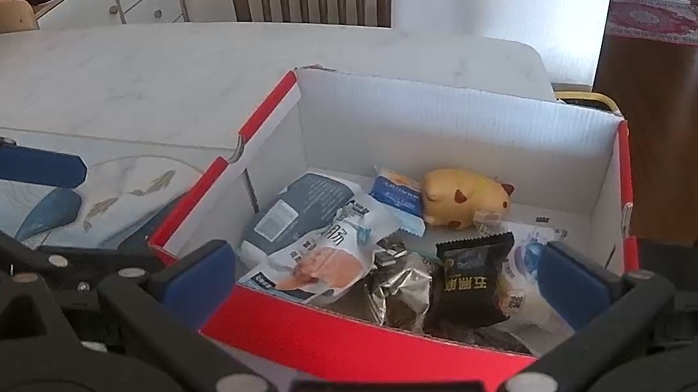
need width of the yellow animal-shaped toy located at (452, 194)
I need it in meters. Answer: 0.05 meters
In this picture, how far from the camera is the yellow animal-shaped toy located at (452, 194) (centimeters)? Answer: 38 centimeters
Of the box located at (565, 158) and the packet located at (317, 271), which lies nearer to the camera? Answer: The packet
